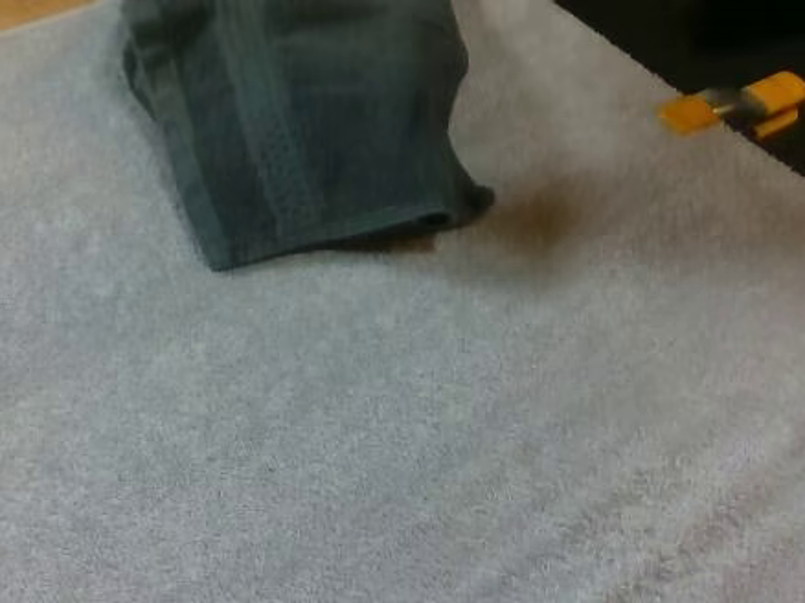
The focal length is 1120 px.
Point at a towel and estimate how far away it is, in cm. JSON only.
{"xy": [304, 120], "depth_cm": 57.3}
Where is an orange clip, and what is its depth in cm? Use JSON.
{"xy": [737, 102], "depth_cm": 74.6}
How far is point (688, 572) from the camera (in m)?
0.50
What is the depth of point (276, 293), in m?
0.56
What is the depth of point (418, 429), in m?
0.53
